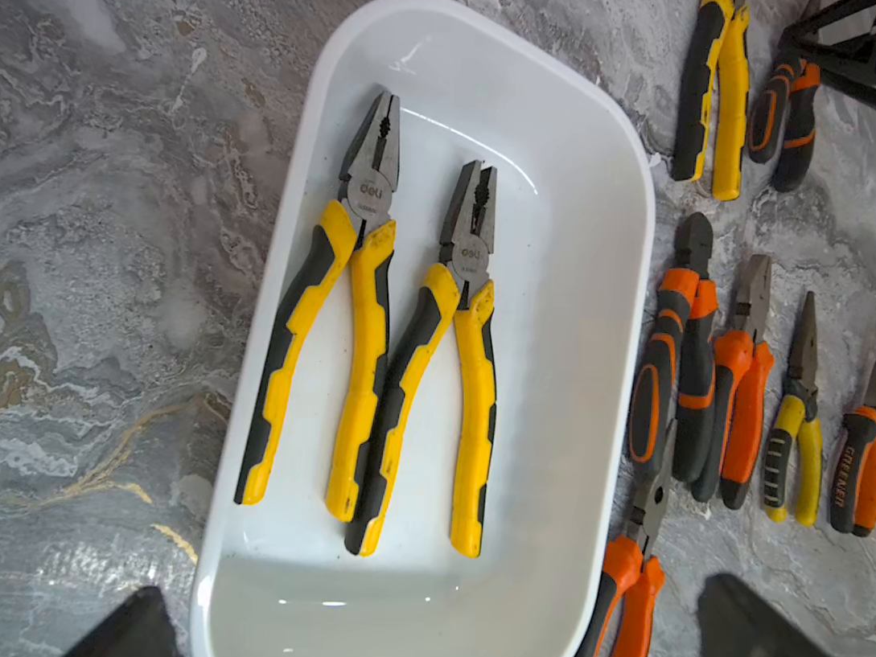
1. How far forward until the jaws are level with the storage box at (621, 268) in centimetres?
16.7 centimeters more.
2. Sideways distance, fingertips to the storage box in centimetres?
Should be 8.6 centimeters right.
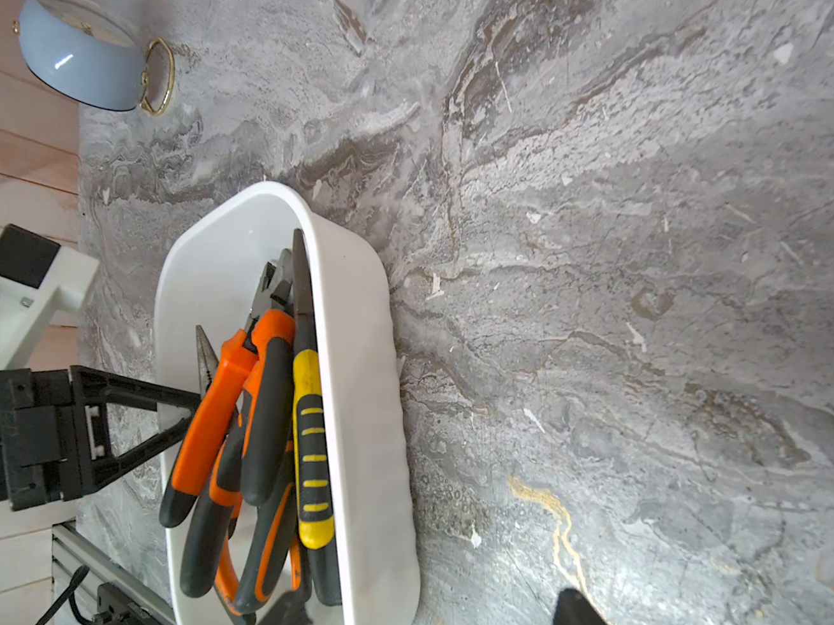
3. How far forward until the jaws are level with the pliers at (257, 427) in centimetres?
10.4 centimeters more.
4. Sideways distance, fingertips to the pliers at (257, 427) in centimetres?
Should be 8.4 centimeters left.
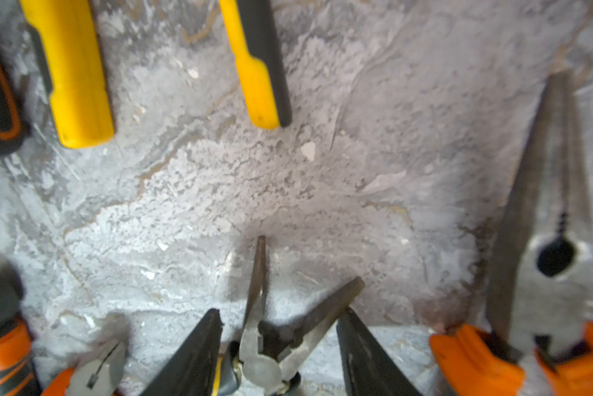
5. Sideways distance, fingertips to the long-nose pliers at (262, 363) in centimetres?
Should be 0.9 centimeters left.
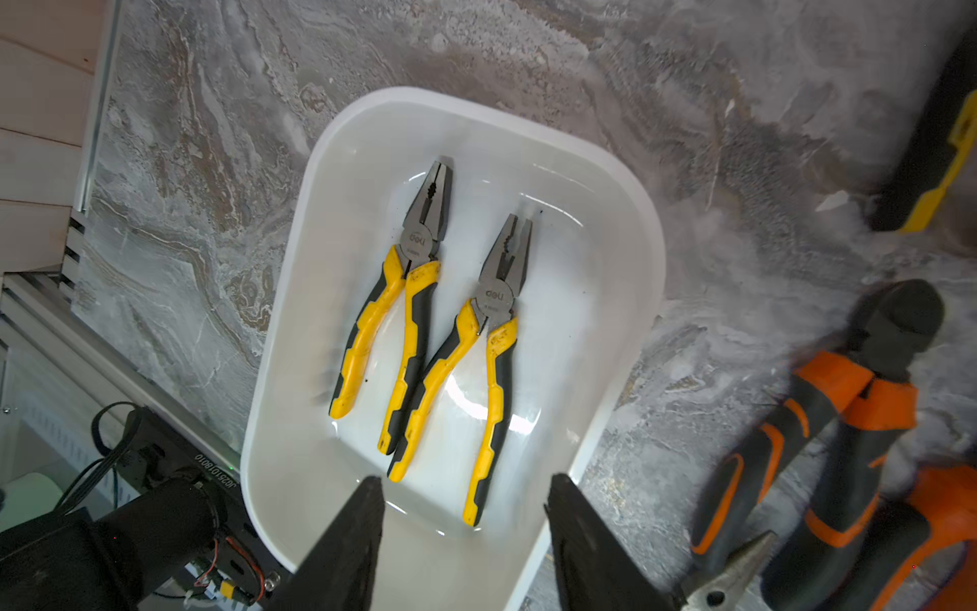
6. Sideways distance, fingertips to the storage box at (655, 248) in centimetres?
Should be 6.7 centimeters right.
